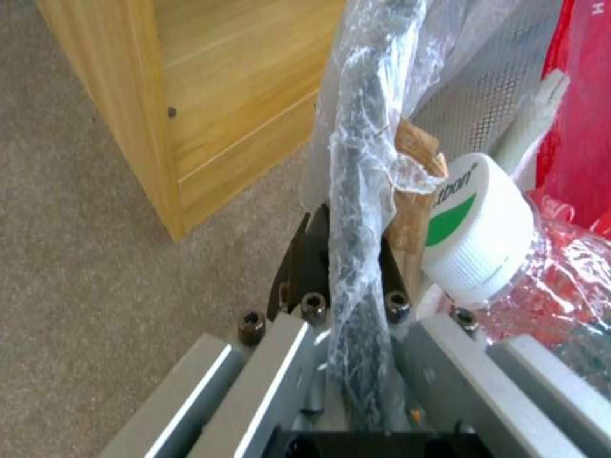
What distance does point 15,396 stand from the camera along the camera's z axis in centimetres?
32.5

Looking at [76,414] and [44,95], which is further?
[44,95]

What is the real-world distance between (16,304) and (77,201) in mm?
113

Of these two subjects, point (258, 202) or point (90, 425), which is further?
point (258, 202)

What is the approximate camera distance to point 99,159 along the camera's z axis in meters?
0.43

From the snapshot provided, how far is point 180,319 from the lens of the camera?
1.252 feet

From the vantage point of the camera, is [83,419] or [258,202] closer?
[83,419]

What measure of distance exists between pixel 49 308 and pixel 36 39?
1.043ft

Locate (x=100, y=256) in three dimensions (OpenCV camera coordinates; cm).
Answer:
(-26.1, 2.4, 39.1)

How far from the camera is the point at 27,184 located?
40.0 centimetres

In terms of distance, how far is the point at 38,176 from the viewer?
0.41m

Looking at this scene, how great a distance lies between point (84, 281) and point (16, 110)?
0.728 feet

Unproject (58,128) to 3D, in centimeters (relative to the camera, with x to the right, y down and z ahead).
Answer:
(-34.9, -10.9, 43.3)

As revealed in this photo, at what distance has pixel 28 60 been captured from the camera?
0.45 m

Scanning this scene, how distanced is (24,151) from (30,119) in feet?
0.13

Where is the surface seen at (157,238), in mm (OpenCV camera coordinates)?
(-198, 8, 415)

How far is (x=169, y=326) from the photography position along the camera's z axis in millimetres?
377

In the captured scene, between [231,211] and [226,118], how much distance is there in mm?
113

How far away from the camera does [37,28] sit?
46.0cm

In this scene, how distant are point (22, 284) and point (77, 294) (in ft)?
0.20

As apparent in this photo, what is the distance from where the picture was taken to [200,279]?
0.41m
